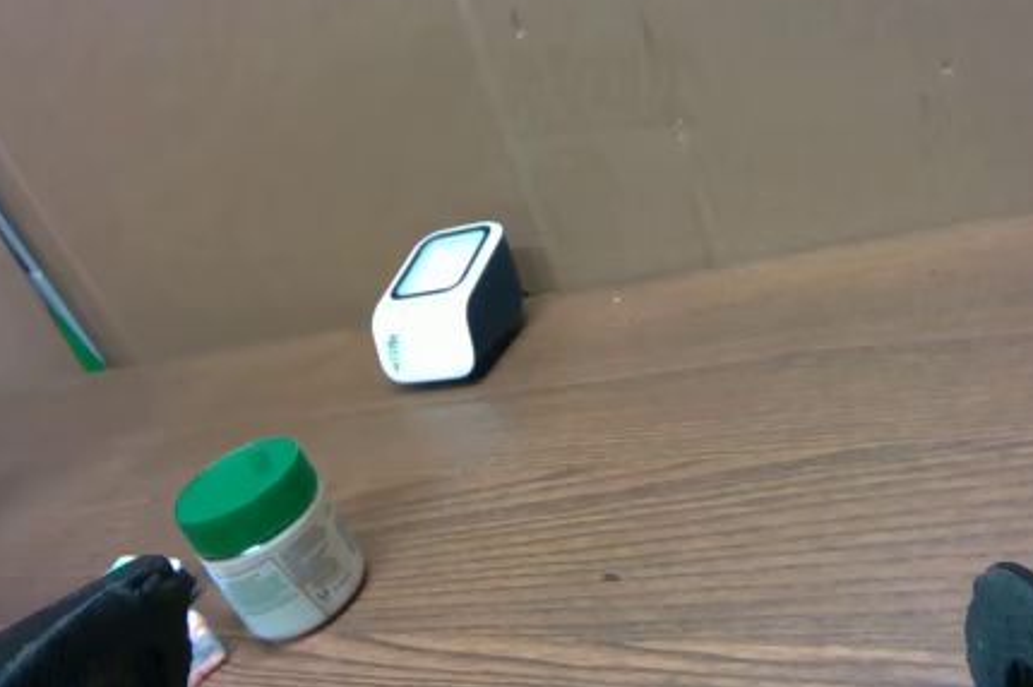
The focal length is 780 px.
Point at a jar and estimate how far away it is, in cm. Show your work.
Location: (255, 517)
Opposite edges: (222, 457), (323, 623)
Size in the image = √((323 − 222)² + (623 − 457)²) = 194 px
True size ≈ 10.0 cm
Distance from the camera = focal length × true size ÷ size in the image = 780 × 10.0 ÷ 194 = 40.2 cm
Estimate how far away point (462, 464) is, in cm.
49.4
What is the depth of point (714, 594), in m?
0.335
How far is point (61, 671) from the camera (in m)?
0.069
